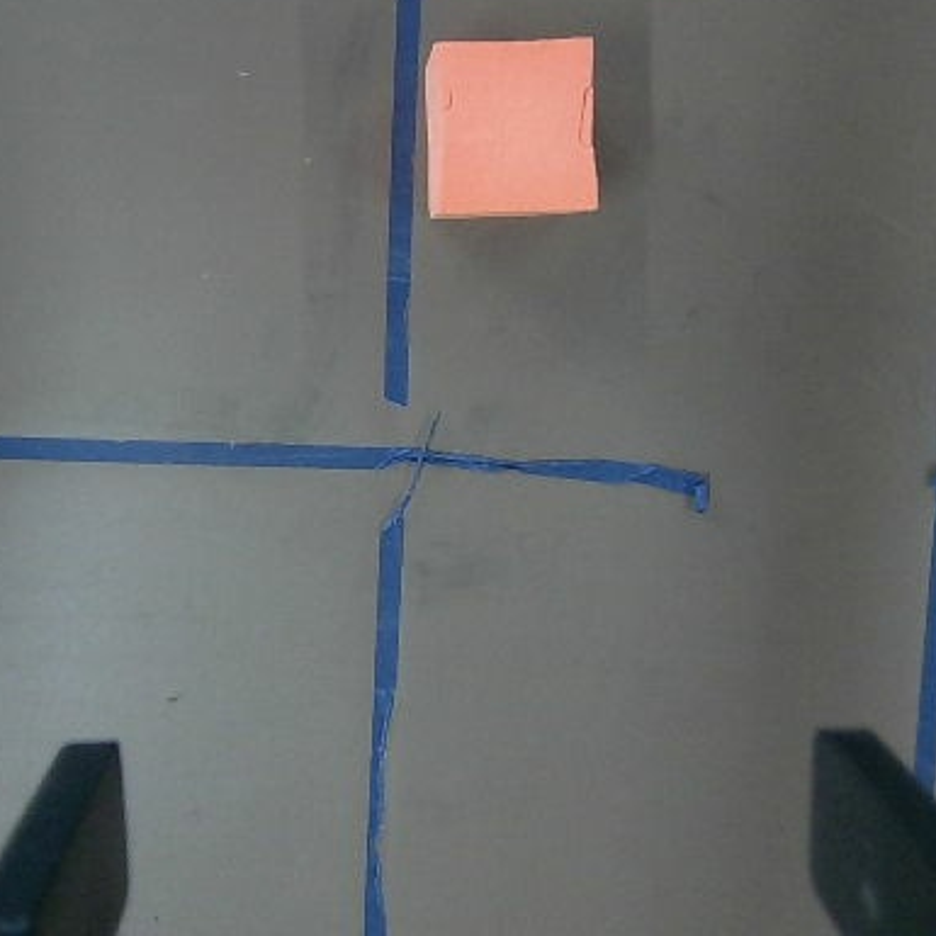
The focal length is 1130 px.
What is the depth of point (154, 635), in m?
0.49
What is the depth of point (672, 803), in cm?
49.4
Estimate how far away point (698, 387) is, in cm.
47.9
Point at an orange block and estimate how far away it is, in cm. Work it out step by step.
Position in the image: (509, 103)
Edges: (508, 43), (513, 215)
Apparent size = sqrt((513 - 508)^2 + (215 - 43)^2) = 172 px
Actual size: about 6.3 cm
Distance = focal length * actual size / apparent size = 1130 * 6.3 / 172 = 41.4 cm
